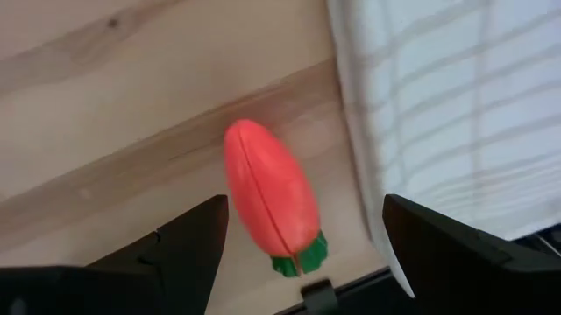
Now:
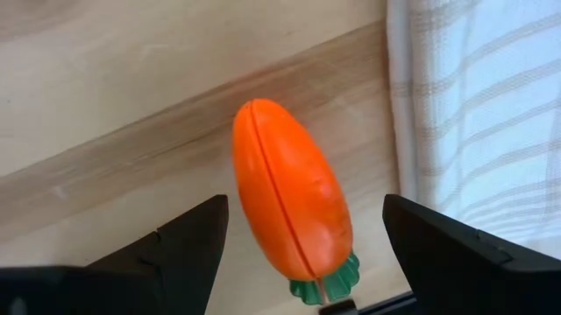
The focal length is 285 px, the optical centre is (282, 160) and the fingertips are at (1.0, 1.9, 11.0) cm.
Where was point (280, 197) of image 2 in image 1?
[262, 193]
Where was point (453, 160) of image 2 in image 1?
[395, 160]
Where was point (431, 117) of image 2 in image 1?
[373, 129]
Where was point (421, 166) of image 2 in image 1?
[371, 165]
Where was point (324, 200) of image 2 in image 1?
[296, 194]
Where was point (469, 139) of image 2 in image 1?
[406, 143]
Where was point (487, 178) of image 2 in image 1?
[426, 171]
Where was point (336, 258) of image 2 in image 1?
[307, 238]
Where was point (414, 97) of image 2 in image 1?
[360, 114]
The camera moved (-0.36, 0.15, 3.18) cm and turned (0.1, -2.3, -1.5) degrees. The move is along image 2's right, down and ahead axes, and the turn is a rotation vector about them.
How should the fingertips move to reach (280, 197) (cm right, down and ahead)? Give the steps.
Match in image 1: (262, 193)
Lens distortion: small
With the camera's turn undone = (262, 193) rotated by (-0.1, 2.3, 1.5) degrees = (273, 193)
Parallax in x = 273 - 280 = -7 px, too small to triangulate
Estimated depth ≈ 8.2 cm
Right of the camera = (x - centre x) · depth / focal length = (280 - 282) · 8.2 / 285 = -0.1 cm
Down from the camera = (y - centre y) · depth / focal length = (197 - 160) · 8.2 / 285 = 1.1 cm
Offset = (right, down, depth) - fingertips = (-0.1, 1.1, 8.2) - (1.0, 1.9, 11.0) = (-1.1, -0.8, -2.8) cm
Between the fingers? maybe
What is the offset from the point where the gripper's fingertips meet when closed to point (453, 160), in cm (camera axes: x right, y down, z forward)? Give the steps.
Match in image 1: (395, 160)
Lens distortion: small
With the camera's turn undone = (395, 160) rotated by (-0.1, 2.3, 1.5) degrees = (408, 164)
Parallax in x = 408 - 453 = -45 px
Pixels from centre = 408 - 282 = 126 px
Depth = (focal length · move right - pixels from centre · move ahead) / parallax = (285 · (-0.36) - 126 · 3.18) / (-45) = (-102.6 - 400.68) / (-45) = -503.28 / (-45) = 11.2 cm
Right of the camera = (x - centre x) · depth / focal length = (453 - 282) · 11.2 / 285 = 6.7 cm
Down from the camera = (y - centre y) · depth / focal length = (160 - 160) · 11.2 / 285 = 0.0 cm
Offset = (right, down, depth) - fingertips = (6.7, 0.0, 11.2) - (1.0, 1.9, 11.0) = (5.7, -1.9, 0.2) cm
Between the fingers? no
